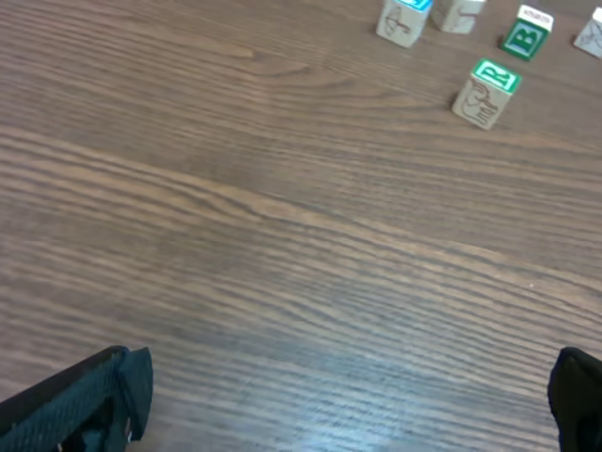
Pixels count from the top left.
camera-to-spot at pixel 295,423 distance (cm):
14.5
distance from the spot at pixel 95,252 to the spot at pixel 118,235 (cm):
1.1
lens-to-spot at pixel 124,406 distance (cm):
9.4
